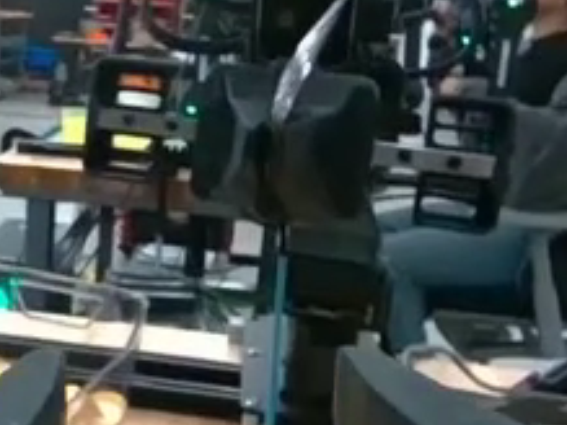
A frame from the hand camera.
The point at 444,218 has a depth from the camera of 388 mm.
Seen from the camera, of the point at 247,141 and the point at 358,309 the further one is the point at 358,309.
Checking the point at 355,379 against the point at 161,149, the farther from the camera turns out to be the point at 161,149.
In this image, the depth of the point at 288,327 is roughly 674 mm.
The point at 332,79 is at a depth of 358 mm.
